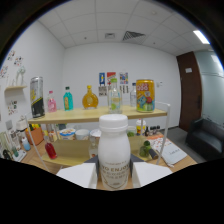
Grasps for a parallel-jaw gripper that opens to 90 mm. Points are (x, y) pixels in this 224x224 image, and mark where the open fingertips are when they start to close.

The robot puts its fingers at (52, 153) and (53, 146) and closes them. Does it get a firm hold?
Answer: Yes

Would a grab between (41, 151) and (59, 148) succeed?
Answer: Yes

